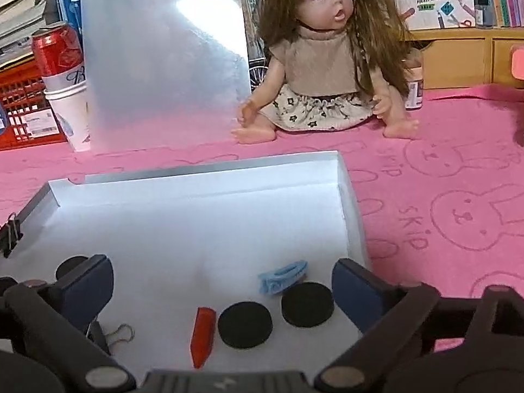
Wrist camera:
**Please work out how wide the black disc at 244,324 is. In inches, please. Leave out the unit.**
1.3

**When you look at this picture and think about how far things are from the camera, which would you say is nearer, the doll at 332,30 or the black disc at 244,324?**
black disc

